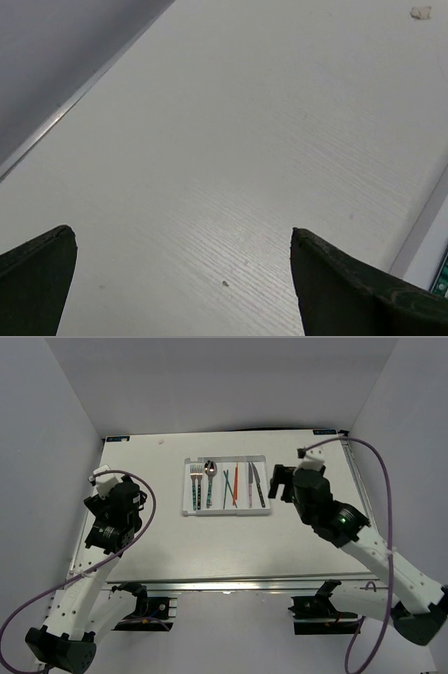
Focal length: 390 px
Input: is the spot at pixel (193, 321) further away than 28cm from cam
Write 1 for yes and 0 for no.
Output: 1
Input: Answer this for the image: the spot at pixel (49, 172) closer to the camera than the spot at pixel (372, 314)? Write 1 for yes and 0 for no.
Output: 0
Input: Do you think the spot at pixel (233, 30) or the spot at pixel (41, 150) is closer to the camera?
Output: Going with the spot at pixel (41, 150).
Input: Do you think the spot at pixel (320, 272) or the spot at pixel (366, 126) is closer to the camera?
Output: It's the spot at pixel (320, 272).
